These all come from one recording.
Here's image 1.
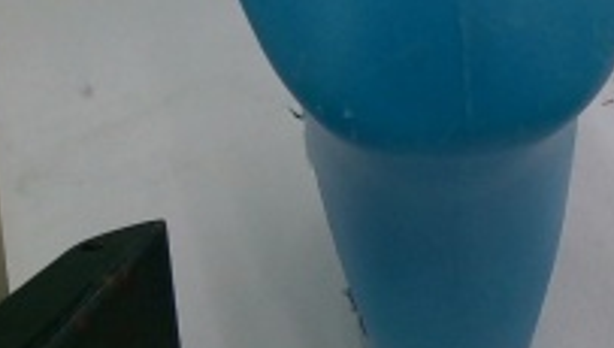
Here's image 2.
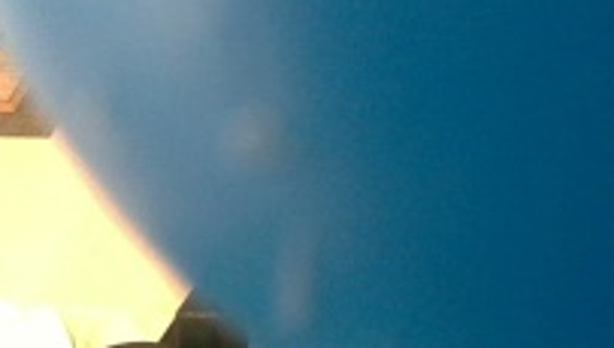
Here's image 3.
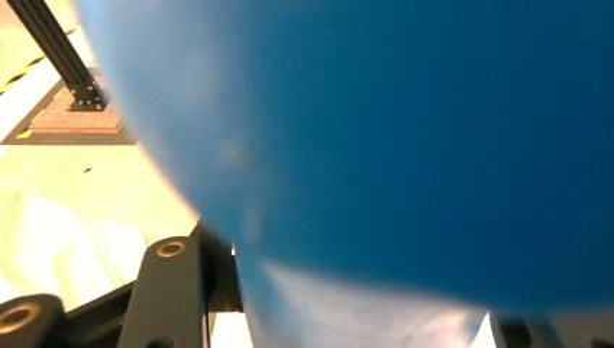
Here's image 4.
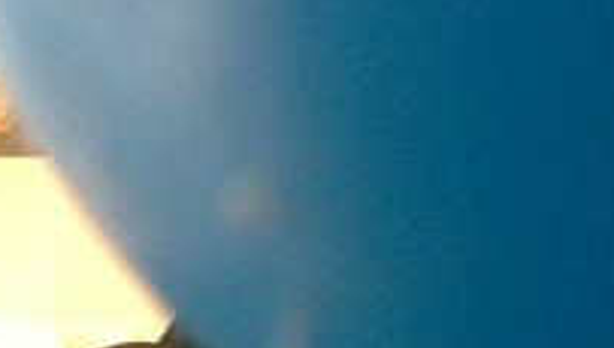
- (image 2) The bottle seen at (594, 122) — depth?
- Roughly 1.8 inches from the viewpoint.
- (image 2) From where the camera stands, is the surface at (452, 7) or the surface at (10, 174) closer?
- The surface at (452, 7) is in front.
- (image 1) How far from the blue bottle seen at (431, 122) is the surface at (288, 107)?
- Roughly 8.0 inches.
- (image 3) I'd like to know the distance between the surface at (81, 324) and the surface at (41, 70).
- approx 59.1 inches
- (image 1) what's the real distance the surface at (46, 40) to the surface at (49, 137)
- Roughly 2.2 inches.
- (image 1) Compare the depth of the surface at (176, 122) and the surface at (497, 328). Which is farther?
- The surface at (176, 122).
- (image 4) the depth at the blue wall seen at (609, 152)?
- The blue wall seen at (609, 152) sits about 1.8 inches away.
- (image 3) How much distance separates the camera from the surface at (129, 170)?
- The camera is 37.0 inches from the surface at (129, 170).
